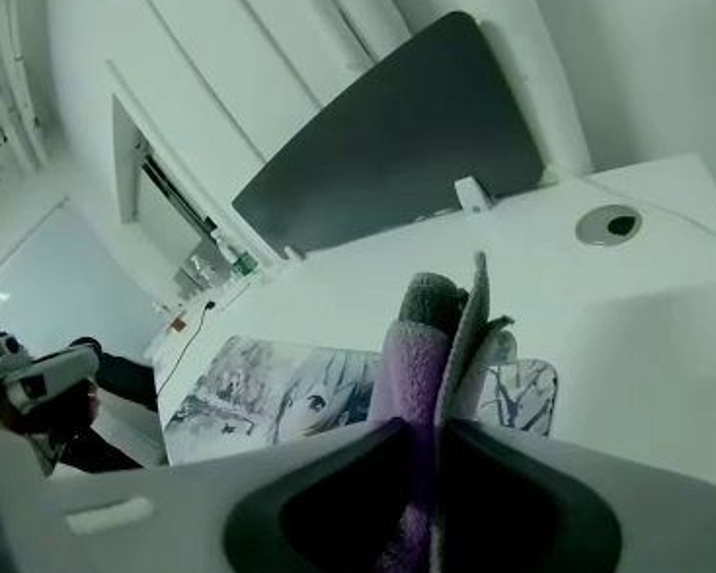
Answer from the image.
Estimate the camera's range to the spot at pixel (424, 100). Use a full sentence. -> The spot at pixel (424, 100) appears at a camera distance of 332 mm.
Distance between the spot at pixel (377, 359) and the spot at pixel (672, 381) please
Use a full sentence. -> From the spot at pixel (377, 359) to the spot at pixel (672, 381) it is 267 mm.
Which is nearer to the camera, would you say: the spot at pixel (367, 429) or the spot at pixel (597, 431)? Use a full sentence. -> In this photo, of the spot at pixel (367, 429) and the spot at pixel (597, 431), the one closer to the camera is the spot at pixel (367, 429).
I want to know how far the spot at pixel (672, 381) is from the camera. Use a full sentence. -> The spot at pixel (672, 381) appears at a camera distance of 107 mm.
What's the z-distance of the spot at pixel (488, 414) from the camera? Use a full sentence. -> From the lens, the spot at pixel (488, 414) is about 187 mm away.
